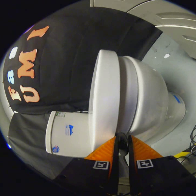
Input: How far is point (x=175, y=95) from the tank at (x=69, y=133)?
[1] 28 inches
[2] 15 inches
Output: [1] 28 inches
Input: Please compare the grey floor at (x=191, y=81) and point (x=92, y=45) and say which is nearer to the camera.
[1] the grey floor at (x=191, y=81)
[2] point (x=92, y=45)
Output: [1] the grey floor at (x=191, y=81)
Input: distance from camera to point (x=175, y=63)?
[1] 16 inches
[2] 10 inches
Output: [1] 16 inches
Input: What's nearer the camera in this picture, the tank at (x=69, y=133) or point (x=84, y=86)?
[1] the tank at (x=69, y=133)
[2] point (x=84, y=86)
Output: [1] the tank at (x=69, y=133)
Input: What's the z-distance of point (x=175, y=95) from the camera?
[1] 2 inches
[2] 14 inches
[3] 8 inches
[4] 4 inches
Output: [2] 14 inches
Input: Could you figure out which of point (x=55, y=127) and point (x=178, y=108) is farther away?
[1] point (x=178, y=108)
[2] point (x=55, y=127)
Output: [2] point (x=55, y=127)
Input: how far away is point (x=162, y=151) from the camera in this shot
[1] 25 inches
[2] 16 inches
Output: [2] 16 inches
